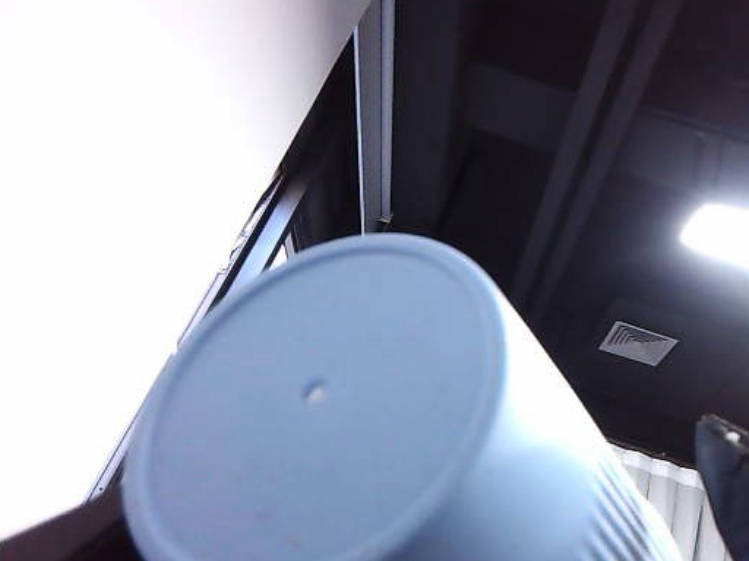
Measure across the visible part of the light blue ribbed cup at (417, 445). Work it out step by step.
True span ≈ 6.5 cm
Edges: (129, 445), (609, 445)
Span in the image = 609 − 129 = 480 px
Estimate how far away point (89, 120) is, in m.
0.937
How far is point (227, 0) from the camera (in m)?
1.178
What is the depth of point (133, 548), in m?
0.084
